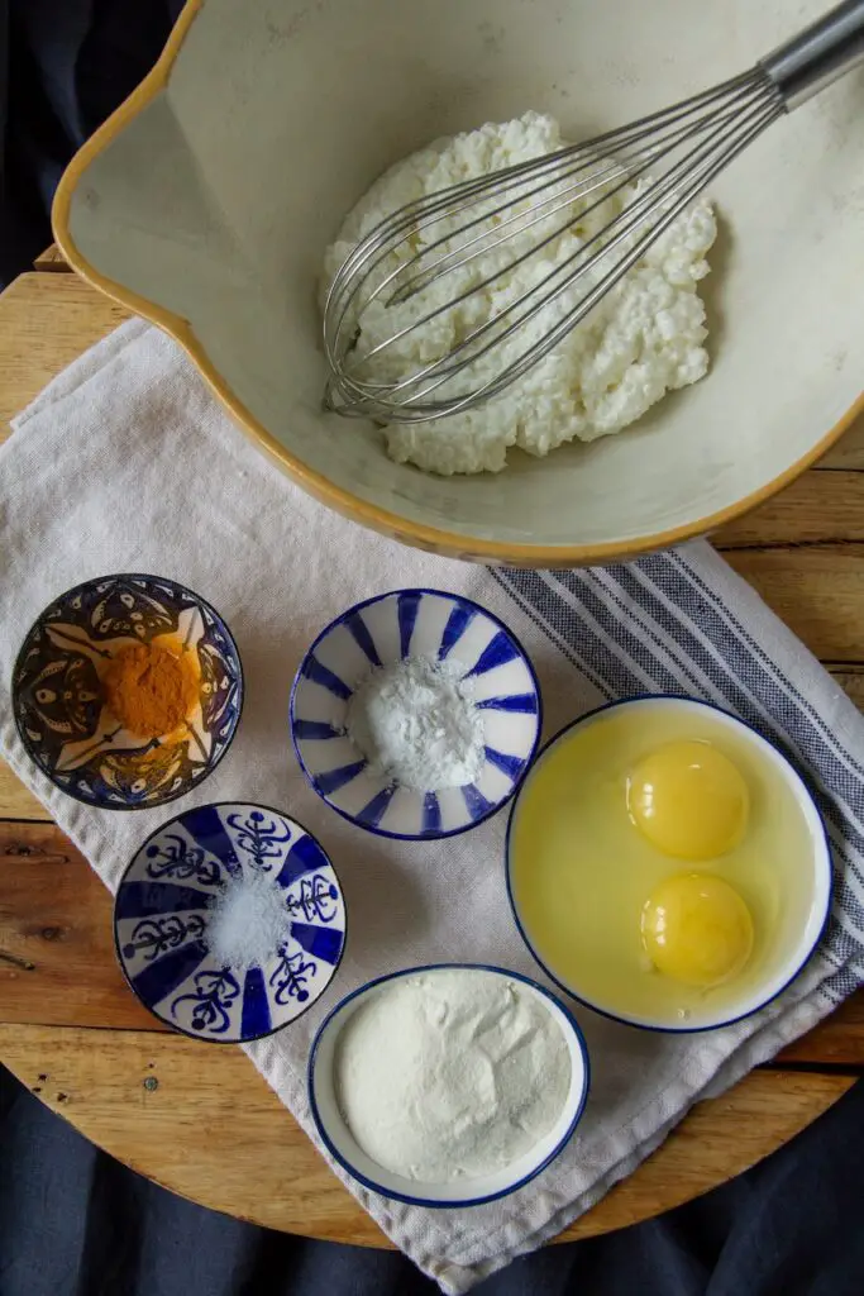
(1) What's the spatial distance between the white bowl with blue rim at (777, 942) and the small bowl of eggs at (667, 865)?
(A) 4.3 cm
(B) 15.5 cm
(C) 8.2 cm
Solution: A
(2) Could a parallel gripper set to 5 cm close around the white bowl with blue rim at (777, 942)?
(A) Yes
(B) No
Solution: B
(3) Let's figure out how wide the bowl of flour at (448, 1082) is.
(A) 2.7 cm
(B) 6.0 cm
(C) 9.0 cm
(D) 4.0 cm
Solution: C
